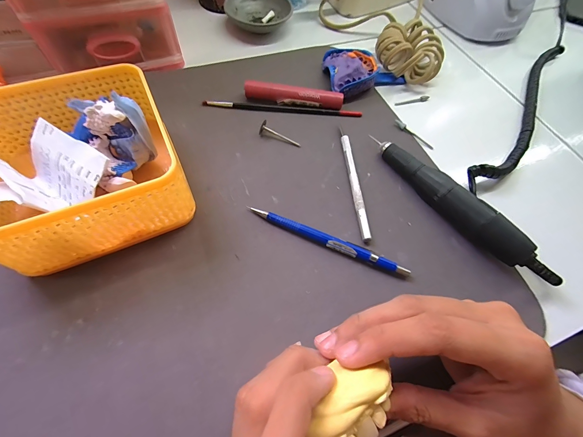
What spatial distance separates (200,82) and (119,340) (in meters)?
0.274

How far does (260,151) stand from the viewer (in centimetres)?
27.3

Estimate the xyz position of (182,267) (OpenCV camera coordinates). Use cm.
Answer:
(-8.4, 3.8, 21.3)

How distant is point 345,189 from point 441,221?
89 mm

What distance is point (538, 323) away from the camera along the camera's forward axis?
21.0cm

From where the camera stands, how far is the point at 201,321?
194mm

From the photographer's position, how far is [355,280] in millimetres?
218

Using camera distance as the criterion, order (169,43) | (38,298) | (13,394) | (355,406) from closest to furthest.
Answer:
(355,406) < (13,394) < (38,298) < (169,43)

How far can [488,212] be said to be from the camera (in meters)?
0.221

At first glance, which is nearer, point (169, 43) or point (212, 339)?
point (212, 339)

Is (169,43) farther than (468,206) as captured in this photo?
Yes

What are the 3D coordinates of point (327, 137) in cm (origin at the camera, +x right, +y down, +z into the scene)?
(3.7, -8.4, 28.6)

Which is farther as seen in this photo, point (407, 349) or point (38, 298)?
point (38, 298)

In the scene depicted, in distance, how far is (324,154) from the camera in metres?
0.277

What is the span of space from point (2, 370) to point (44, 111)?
0.634ft

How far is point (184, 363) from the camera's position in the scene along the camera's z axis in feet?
0.597

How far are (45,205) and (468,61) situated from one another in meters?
0.505

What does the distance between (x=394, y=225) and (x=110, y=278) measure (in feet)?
0.757

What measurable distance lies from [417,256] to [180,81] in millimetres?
314

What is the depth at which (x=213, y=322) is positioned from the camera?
0.194 metres

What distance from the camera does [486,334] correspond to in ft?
0.395

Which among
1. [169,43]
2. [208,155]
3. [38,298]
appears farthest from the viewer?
[169,43]

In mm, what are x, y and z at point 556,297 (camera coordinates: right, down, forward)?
(213, 64, 223)
